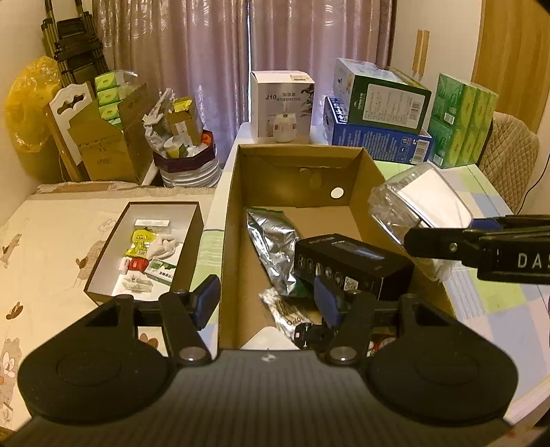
which direction does the white carton at [283, 92] need to be dragged to reach the blue box at [384, 145], right or left? -> Right
As seen in the frame, should the black box at [354, 264] be carried up or down to reach the blue box at [384, 145]? -> Up
If the silver foil bag at [274, 236] were slid to the cardboard box at [377, 97], which way would it move in the image, down or up? -> Up
